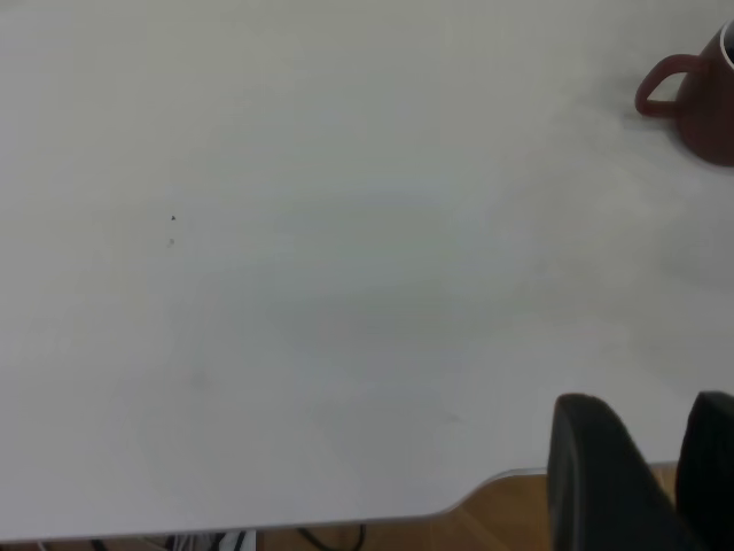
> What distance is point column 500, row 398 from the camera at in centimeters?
48.5 cm.
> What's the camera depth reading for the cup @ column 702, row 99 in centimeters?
52.9 cm.
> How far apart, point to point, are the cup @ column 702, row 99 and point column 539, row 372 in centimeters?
24.1 cm.
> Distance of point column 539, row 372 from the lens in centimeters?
49.2 cm.
